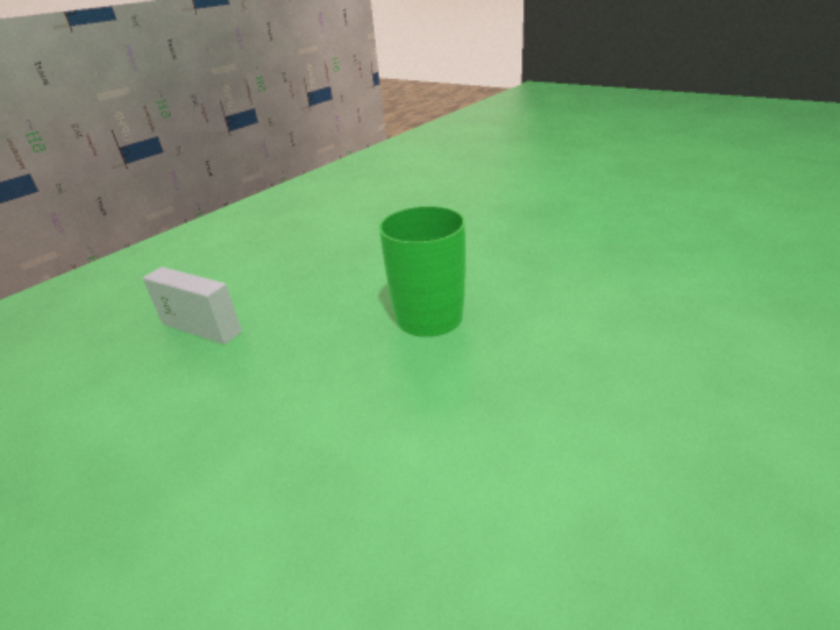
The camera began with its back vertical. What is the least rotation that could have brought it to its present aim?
around 35°
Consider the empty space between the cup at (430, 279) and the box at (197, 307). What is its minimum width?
around 3.6 inches
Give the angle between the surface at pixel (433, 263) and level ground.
around 89°
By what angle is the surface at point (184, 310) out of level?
around 90°
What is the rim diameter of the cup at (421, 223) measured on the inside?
around 1.8 inches
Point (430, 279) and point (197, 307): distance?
around 5.4 inches
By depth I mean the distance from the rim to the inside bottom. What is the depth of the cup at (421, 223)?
around 2.3 inches
